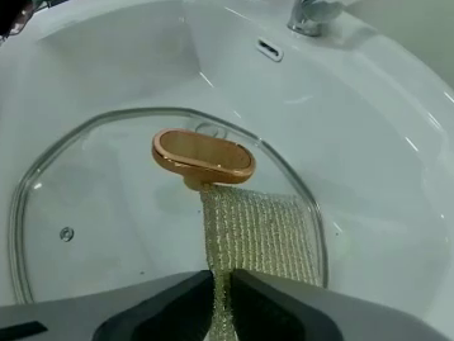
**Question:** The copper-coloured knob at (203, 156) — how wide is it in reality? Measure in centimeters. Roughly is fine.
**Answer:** 4

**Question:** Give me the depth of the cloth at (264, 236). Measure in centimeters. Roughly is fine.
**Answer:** 13

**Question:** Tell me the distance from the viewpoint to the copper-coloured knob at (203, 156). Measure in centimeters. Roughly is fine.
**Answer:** 14

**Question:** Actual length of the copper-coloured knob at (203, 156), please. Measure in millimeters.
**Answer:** 69

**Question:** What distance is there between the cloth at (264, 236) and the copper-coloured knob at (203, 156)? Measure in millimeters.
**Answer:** 71

